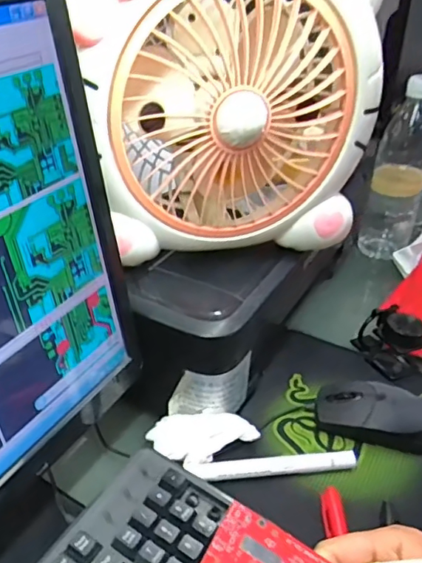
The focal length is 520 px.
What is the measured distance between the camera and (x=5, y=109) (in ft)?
0.938

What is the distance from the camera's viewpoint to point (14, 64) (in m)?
0.290

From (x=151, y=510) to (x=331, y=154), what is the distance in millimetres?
314

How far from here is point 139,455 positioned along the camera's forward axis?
398 mm

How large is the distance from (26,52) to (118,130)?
104mm

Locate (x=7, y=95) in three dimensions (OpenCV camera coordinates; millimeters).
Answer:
(-113, -102, 287)

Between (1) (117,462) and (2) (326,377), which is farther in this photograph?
(2) (326,377)

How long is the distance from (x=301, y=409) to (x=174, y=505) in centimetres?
17.9

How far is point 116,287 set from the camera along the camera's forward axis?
394mm

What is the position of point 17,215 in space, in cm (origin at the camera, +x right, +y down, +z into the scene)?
(-11.5, -3.9, 30.3)

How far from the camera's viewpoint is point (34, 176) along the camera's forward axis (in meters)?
0.312

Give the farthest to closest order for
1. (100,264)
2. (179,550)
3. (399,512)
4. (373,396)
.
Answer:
(373,396), (399,512), (100,264), (179,550)

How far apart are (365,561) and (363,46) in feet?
1.163

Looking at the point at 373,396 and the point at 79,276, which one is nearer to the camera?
the point at 79,276

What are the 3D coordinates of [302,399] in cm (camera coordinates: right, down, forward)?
(8.7, 11.5, 51.2)

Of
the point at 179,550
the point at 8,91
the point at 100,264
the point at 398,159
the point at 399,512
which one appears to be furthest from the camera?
the point at 398,159

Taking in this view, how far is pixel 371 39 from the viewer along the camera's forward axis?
427mm

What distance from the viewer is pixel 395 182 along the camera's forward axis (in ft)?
2.227

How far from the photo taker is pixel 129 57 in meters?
0.373

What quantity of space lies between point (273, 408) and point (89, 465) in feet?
0.596

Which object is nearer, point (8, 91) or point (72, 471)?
point (8, 91)

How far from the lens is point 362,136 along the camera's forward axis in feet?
1.509

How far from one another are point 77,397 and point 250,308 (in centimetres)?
15.7
